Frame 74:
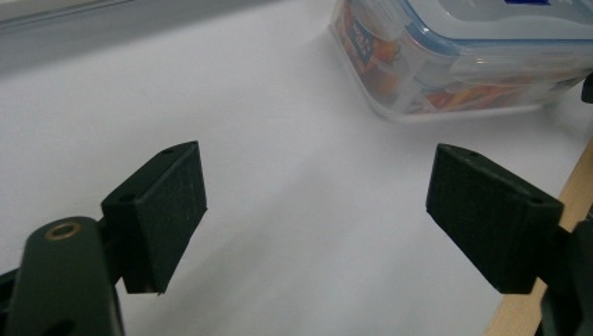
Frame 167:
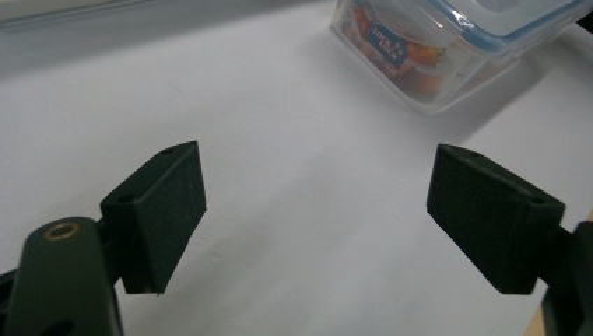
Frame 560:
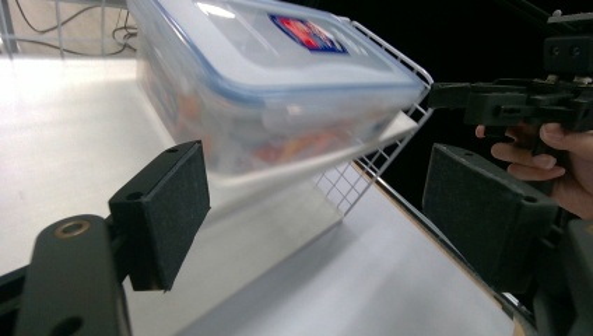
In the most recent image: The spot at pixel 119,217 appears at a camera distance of 7.1 cm.
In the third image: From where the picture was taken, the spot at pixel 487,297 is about 51.3 cm away.
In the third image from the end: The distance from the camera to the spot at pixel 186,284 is 13.1 cm.
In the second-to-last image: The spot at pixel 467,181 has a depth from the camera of 9.0 cm.
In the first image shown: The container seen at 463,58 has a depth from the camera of 16.0 cm.
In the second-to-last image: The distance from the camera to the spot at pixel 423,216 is 17.4 cm.
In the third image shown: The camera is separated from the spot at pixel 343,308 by 38.5 cm.
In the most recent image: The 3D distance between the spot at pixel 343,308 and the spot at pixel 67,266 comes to 38.0 cm.
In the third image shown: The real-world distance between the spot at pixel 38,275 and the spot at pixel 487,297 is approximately 62.4 cm.
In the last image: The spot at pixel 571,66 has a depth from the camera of 25.7 cm.
